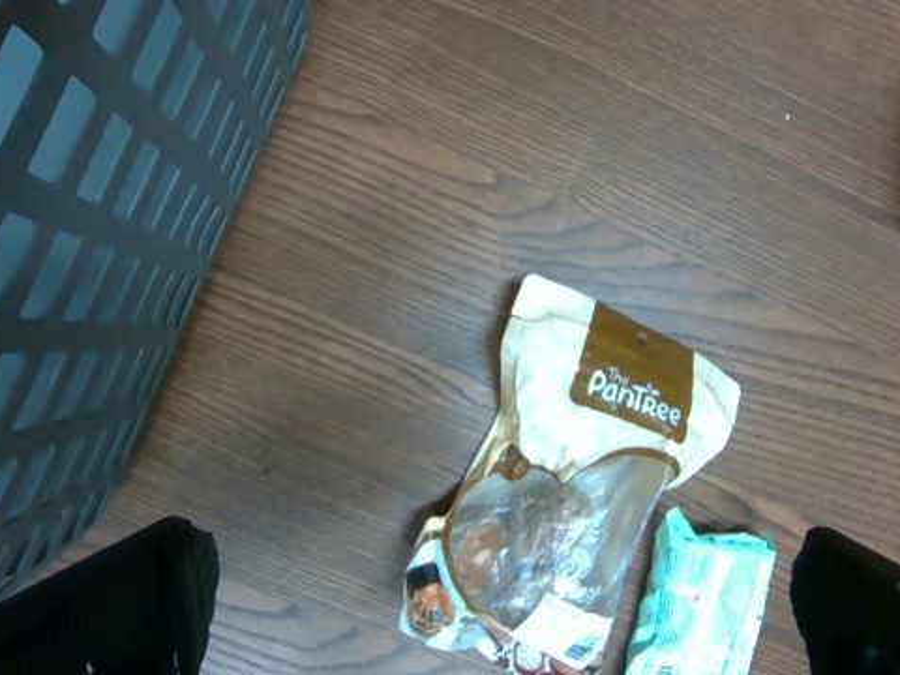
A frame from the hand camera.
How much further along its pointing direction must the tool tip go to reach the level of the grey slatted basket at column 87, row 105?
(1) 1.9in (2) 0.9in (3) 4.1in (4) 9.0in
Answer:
(3) 4.1in
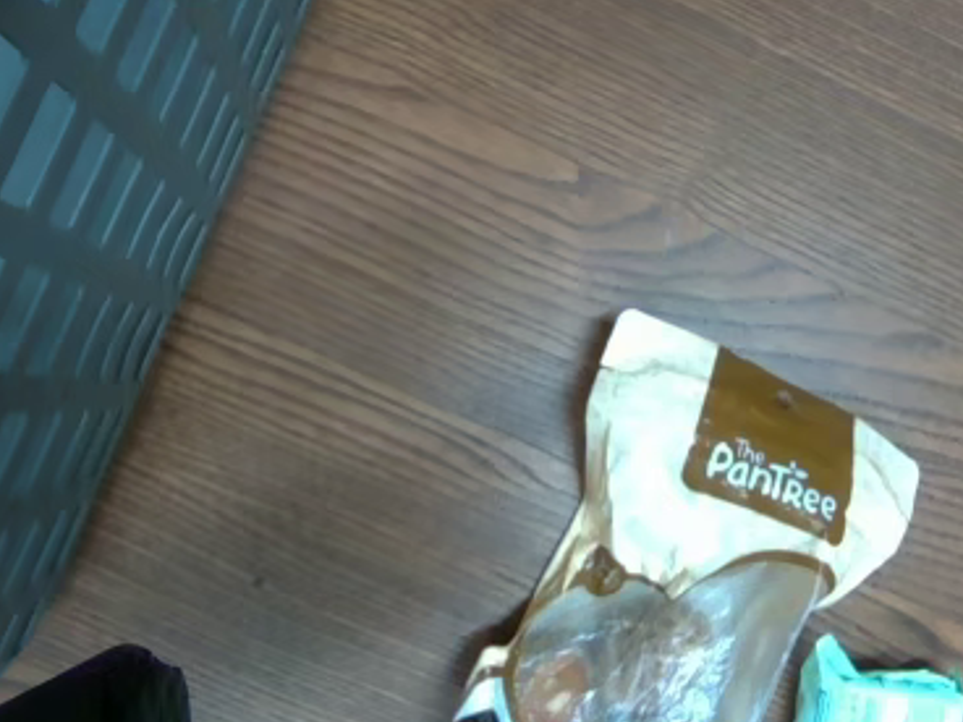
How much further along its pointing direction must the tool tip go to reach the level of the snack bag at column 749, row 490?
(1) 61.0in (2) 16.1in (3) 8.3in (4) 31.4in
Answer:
(3) 8.3in
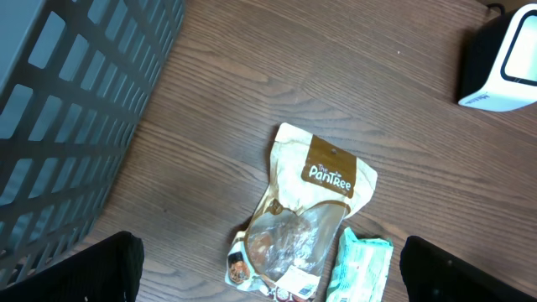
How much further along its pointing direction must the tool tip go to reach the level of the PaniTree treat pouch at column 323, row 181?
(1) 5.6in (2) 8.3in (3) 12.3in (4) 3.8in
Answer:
(2) 8.3in
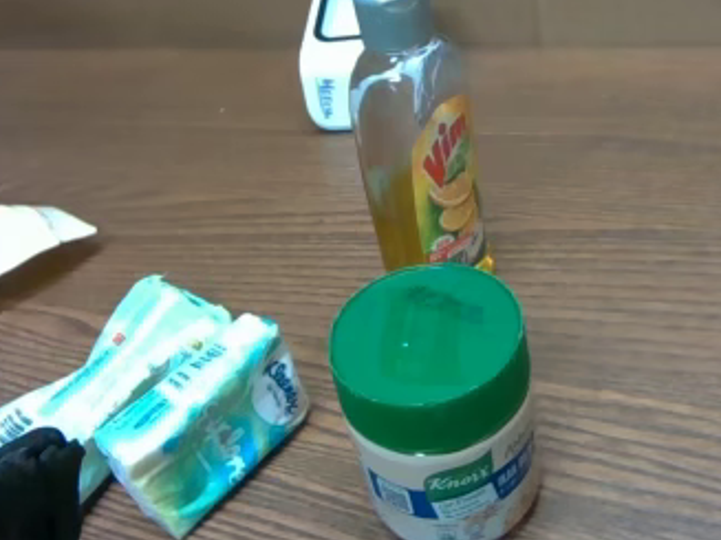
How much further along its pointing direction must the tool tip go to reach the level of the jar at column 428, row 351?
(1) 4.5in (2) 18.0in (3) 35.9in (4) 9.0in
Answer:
(1) 4.5in
